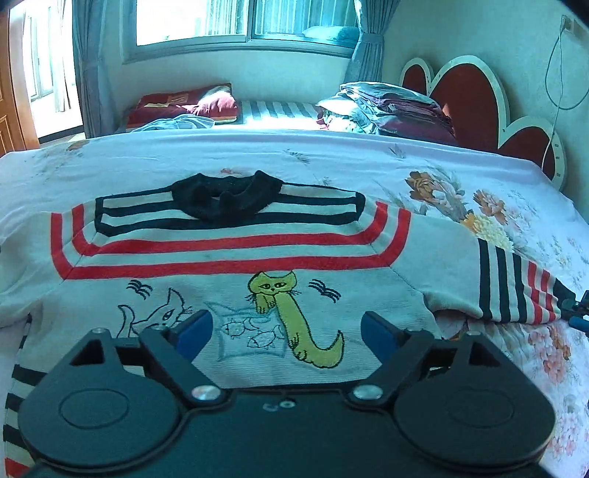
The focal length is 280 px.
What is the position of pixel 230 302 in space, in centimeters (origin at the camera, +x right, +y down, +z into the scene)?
(-5.7, 5.2, 26.2)

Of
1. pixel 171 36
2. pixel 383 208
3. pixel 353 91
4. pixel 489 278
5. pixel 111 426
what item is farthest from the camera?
pixel 171 36

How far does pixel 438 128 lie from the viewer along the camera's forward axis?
1.009m

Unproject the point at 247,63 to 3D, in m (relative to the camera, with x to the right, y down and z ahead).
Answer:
(-0.281, -1.278, 1.553)

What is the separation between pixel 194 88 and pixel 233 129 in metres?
1.437

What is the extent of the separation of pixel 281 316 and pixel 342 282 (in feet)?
0.256

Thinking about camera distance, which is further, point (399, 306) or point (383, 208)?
point (383, 208)

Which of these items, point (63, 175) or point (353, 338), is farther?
point (63, 175)

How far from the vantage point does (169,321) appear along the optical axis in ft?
0.787

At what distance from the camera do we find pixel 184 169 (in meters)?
0.433

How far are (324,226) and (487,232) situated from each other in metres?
0.310

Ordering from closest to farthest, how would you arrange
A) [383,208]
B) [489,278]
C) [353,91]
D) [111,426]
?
[111,426] → [489,278] → [383,208] → [353,91]

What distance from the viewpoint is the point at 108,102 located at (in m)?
1.416

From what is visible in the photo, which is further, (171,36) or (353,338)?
(171,36)

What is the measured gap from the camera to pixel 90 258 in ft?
0.888

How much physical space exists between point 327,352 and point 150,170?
41.1cm

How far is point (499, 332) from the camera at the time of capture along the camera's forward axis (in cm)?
25.3

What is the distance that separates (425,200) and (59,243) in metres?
0.583

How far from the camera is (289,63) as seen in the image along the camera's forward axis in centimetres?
159.8

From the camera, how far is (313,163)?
480 millimetres

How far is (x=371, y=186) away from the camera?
0.448m

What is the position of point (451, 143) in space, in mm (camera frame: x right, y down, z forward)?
(741, -484, 1019)

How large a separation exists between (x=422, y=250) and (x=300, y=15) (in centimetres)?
203.5
